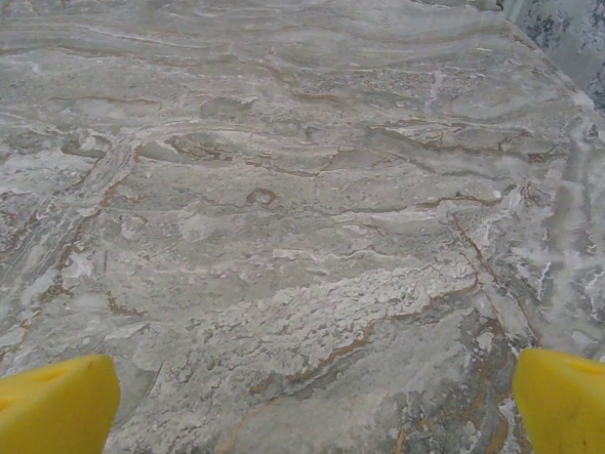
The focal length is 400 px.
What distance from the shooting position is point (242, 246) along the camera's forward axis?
183mm

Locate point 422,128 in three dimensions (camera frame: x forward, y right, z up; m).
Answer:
(0.239, 0.073, 0.059)

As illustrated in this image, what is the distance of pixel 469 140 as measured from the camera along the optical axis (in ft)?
0.765

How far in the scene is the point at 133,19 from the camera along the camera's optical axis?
0.307 metres

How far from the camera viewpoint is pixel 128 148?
22.0cm

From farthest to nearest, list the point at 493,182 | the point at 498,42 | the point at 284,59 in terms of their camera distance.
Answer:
the point at 498,42
the point at 284,59
the point at 493,182

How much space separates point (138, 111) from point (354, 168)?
13.3cm

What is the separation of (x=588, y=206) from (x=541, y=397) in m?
0.162

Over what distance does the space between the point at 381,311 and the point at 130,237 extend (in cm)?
11.7

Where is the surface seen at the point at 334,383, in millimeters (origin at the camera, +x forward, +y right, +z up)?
(147, 12, -57)

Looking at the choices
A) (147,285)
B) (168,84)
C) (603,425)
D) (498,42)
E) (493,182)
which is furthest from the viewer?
(498,42)

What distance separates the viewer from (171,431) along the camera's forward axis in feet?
0.447

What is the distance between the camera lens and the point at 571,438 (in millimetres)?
75

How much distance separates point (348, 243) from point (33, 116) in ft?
0.648

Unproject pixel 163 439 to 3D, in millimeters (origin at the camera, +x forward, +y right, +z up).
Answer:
(135, -46, -71)

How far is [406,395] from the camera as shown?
14.5 cm

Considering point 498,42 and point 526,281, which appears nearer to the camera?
point 526,281

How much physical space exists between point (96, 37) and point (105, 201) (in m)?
0.165

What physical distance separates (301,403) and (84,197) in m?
0.143

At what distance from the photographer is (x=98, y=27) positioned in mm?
299

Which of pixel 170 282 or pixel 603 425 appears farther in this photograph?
pixel 170 282

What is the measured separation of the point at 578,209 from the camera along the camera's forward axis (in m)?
0.202

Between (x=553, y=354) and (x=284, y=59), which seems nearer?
(x=553, y=354)
